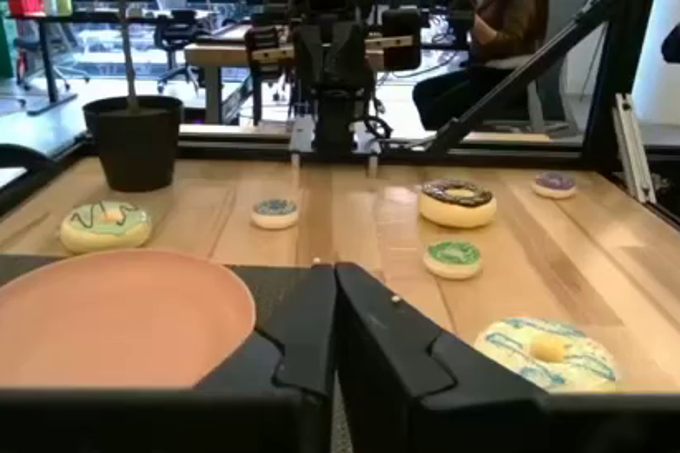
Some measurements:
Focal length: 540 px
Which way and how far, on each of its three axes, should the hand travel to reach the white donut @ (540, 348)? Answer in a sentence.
The three-part move needed to put the fingertips on the white donut @ (540, 348) is 5.8 inches right, 5.8 inches down and 7.3 inches forward.
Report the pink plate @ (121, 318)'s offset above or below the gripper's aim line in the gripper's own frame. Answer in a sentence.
The up/down move of the end effector in its own frame that lines it up with the pink plate @ (121, 318) is 6.4 inches down.
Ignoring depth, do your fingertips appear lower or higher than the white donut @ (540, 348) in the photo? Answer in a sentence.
In the photo, the fingertips appear higher than the white donut @ (540, 348).
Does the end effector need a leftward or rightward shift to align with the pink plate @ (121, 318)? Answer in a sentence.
Horizontally, the pink plate is offset from the gripper to the left.
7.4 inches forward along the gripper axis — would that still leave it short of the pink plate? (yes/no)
yes
